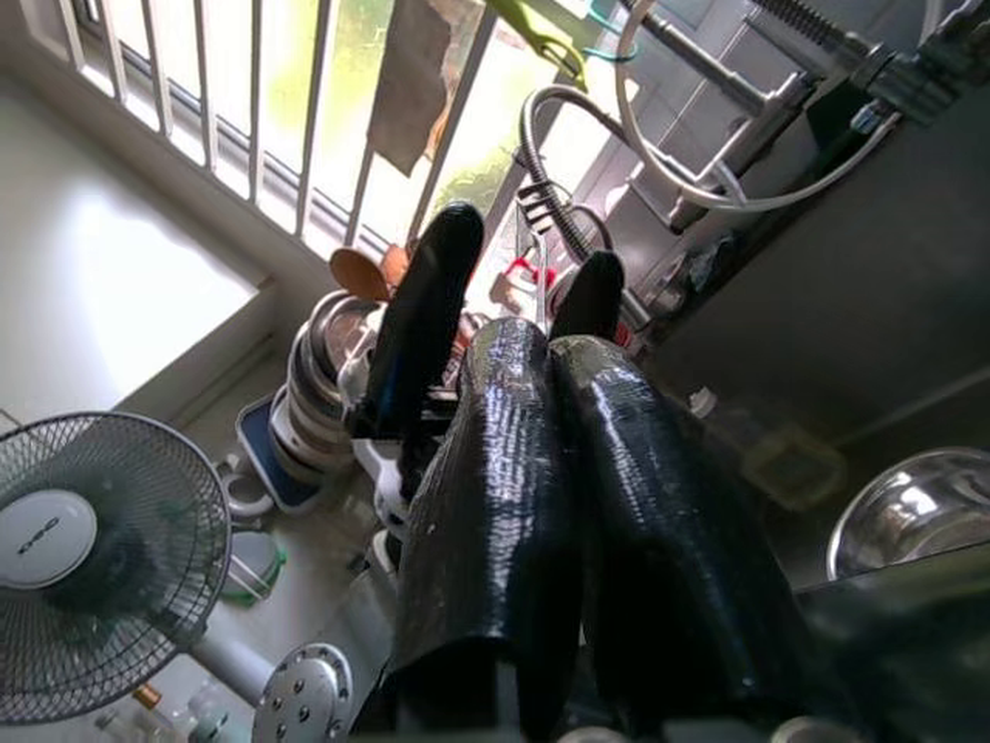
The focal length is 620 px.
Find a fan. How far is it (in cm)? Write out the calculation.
Location: (93, 581)
Opposite edges: (107, 414), (135, 688)
Size in pixels = √((135 - 107)² + (688 - 414)²) = 275 px
Real size ≈ 34.3 cm
Distance from the camera = focal length · real size / size in pixels = 620 · 34.3 / 275 = 77.3 cm
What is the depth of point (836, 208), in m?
0.51
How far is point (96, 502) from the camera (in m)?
0.76
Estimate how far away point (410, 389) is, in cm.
21.2
